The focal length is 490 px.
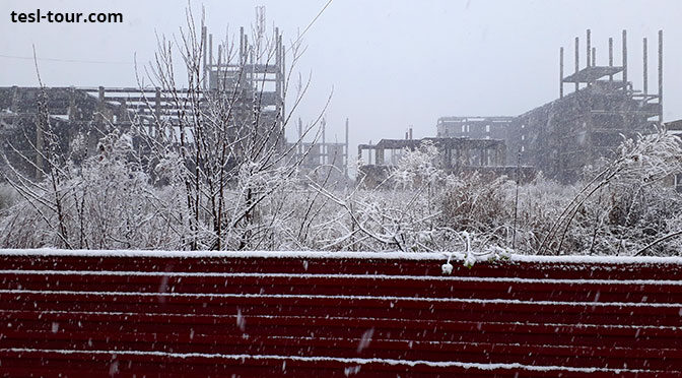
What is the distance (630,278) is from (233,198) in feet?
14.5

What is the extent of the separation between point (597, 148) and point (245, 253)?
2786 cm

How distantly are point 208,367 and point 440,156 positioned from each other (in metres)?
16.5

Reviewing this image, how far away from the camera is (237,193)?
18.8 feet

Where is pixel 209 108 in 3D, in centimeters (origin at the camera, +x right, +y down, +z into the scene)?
(-149, -92, 554)

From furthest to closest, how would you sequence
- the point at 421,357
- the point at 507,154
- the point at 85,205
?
1. the point at 507,154
2. the point at 85,205
3. the point at 421,357

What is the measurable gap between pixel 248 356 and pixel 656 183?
24.4 feet

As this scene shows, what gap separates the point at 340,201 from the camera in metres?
5.19

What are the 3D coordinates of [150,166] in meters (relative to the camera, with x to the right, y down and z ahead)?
(-2.49, -0.30, 6.40)

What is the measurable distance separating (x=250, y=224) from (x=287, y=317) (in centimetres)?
326

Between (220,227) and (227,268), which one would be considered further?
(220,227)

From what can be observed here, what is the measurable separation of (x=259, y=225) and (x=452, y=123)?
124 ft

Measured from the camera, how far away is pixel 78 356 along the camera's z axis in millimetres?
2727

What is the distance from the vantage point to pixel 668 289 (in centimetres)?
268

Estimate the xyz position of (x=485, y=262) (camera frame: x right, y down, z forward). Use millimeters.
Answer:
(842, 428, 2844)

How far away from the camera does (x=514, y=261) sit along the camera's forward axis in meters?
2.81

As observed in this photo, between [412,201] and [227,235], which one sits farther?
[412,201]

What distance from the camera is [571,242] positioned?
707 cm

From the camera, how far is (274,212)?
6.32 metres

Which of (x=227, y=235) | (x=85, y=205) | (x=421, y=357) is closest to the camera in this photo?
(x=421, y=357)

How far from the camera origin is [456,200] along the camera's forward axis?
7.87m

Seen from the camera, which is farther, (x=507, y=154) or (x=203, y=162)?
(x=507, y=154)

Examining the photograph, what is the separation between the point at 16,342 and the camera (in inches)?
110
